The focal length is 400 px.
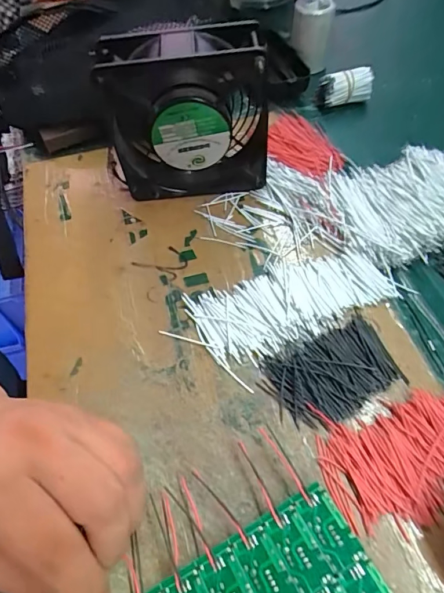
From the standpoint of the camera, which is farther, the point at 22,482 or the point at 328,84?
the point at 328,84

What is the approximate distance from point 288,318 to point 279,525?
0.128 meters

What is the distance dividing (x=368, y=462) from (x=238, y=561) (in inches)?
3.54

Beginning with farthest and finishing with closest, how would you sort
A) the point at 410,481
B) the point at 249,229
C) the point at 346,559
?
the point at 249,229 > the point at 410,481 > the point at 346,559

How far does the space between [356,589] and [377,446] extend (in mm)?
73

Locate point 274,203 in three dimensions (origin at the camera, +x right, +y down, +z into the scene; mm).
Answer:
(45, -80, 345)

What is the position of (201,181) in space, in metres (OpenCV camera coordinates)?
(-0.018, -0.102, 0.359)

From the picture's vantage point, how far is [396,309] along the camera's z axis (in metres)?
0.290

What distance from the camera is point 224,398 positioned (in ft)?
0.861

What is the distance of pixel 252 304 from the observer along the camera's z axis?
29.5 cm

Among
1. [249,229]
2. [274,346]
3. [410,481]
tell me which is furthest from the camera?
[249,229]

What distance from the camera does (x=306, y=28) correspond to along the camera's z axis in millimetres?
414

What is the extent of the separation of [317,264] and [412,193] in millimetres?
104

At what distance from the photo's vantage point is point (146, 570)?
21.5cm

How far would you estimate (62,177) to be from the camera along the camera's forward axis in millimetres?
381

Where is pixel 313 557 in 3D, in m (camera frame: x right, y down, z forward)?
(0.046, 0.132, 0.204)

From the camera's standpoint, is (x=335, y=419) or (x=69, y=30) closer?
(x=335, y=419)

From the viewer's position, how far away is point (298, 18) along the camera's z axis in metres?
0.418

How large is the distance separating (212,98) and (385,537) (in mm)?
294

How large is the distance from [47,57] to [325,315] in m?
0.408

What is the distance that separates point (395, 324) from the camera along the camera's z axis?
0.930ft

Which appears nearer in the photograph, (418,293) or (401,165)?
(418,293)

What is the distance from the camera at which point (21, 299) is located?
0.696m
